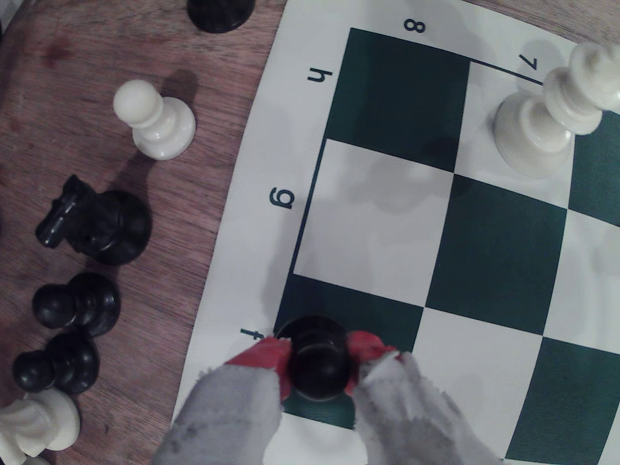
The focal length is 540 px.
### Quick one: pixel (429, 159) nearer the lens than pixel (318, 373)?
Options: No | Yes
No

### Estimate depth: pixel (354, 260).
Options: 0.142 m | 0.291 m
0.142 m

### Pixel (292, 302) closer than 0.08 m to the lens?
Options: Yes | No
No

